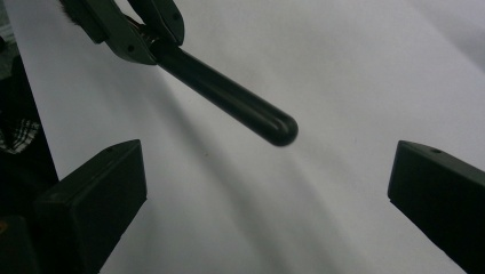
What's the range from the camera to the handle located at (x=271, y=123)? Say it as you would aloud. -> eighty-four millimetres
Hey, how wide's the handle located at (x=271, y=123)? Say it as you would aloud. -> eleven millimetres
